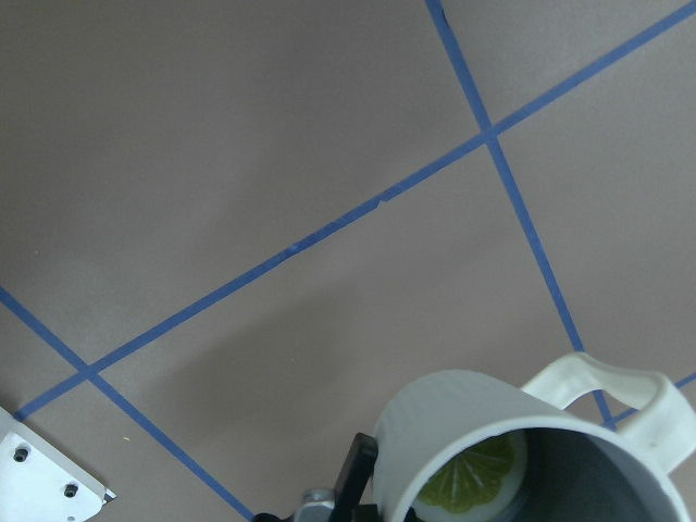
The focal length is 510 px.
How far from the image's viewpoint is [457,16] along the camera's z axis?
1.212 ft

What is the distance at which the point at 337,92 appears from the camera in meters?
0.377

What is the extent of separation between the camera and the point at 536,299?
49.5 cm

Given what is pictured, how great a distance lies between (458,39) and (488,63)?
0.103ft

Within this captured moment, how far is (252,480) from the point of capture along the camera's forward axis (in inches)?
20.88

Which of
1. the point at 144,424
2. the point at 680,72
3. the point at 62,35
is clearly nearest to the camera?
the point at 62,35

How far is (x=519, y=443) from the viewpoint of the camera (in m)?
0.229

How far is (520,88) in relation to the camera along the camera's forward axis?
401 millimetres

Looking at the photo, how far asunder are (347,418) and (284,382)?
82mm

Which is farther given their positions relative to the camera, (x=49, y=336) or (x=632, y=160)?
(x=632, y=160)

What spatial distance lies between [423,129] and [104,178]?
24.5cm

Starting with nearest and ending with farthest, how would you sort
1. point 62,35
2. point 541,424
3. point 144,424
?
point 541,424 → point 62,35 → point 144,424

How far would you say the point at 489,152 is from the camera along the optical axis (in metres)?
0.420

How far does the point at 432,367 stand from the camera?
50.8cm

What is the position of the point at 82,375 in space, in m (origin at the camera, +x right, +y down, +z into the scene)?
(-0.232, 0.098, 0.441)

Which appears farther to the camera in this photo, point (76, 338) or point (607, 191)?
point (607, 191)

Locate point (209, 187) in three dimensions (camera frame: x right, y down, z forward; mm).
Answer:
(-107, -59, 391)

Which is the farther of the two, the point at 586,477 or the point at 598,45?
the point at 598,45

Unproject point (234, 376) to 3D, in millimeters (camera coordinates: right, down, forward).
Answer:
(-106, 105, 470)

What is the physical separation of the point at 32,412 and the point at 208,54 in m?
0.347

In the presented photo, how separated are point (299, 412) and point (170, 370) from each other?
13.2cm

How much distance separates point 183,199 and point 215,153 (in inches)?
1.75

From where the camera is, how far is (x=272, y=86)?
36.7cm
